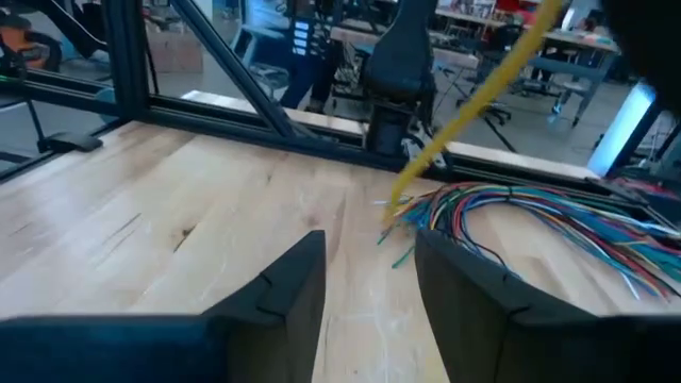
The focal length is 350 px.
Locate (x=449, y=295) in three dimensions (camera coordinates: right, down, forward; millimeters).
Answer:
(26, 25, 81)

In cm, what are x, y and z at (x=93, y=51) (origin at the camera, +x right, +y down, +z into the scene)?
(-207.8, -115.5, 289.0)

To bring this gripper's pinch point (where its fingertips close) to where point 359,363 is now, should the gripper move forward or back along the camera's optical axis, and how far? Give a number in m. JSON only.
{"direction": "forward", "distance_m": 0.108}

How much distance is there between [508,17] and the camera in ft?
11.078

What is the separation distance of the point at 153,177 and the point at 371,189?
0.240 metres

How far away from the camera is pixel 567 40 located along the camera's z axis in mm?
3397

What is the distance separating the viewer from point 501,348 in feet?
0.198

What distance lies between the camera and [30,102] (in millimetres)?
471

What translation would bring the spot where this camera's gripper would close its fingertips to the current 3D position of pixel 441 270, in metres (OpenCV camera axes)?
(0.015, 0.002, -0.024)

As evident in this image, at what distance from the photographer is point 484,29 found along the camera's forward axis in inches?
129.87

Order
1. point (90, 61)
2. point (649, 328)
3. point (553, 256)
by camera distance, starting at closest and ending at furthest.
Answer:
point (649, 328) → point (553, 256) → point (90, 61)

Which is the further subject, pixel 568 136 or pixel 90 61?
pixel 568 136

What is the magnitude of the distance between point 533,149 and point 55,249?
3250 mm

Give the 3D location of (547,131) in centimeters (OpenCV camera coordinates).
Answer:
(209.0, -57.3, 344.6)

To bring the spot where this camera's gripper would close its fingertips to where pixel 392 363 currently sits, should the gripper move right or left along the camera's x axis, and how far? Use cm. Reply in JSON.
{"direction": "right", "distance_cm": 2.3}

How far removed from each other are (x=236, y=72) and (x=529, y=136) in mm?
3387

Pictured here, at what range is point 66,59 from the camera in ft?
9.126

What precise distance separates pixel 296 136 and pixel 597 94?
4.588 m

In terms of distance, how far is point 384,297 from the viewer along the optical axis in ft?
0.882

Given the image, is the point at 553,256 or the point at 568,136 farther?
the point at 568,136

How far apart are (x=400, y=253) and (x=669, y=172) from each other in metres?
3.235

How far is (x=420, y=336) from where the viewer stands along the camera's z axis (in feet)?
0.796

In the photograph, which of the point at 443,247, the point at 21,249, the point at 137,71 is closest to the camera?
the point at 443,247

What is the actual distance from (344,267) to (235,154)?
22.5cm

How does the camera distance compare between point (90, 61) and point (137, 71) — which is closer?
point (137, 71)

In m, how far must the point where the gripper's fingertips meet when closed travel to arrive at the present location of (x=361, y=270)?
0.189

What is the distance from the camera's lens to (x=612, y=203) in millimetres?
453
